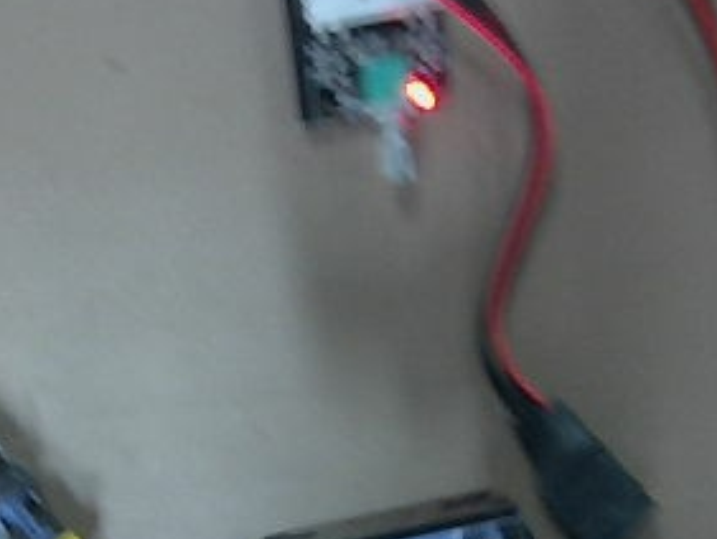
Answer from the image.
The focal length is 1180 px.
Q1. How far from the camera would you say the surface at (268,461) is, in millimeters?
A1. Its depth is about 284 mm.

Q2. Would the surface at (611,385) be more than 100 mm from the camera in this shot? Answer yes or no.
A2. Yes.

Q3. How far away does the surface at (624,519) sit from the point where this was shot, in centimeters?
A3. It's about 27.1 cm away.

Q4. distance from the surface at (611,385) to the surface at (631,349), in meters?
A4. 0.010 m

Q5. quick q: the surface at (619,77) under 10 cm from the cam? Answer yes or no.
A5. No.

